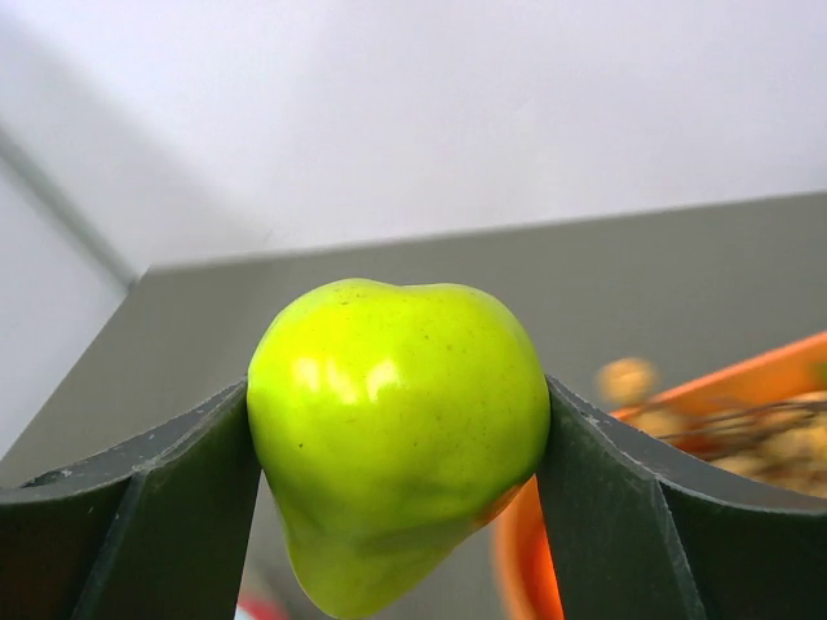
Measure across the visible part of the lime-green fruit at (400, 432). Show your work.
True size ≈ 6.8 cm
Edge pixels: (266, 475), (547, 387)
Size in pixels = √((547 - 266)² + (475 - 387)²) = 294 px
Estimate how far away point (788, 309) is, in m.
0.510
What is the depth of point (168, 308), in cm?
85.0
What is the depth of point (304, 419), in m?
0.102
